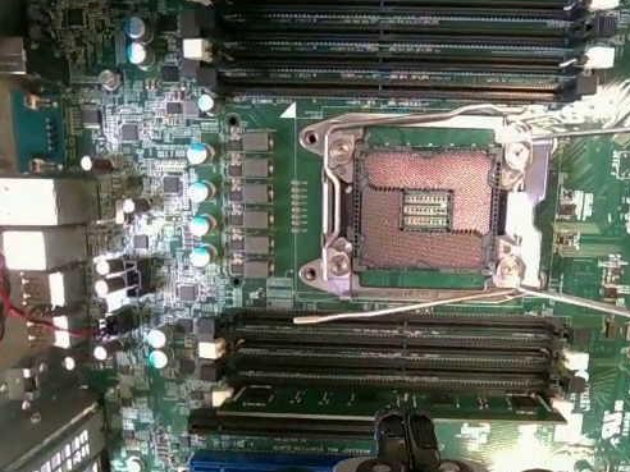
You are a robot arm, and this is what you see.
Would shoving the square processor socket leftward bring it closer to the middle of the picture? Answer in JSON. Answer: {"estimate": "yes"}
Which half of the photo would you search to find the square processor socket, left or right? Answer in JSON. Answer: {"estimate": "right"}
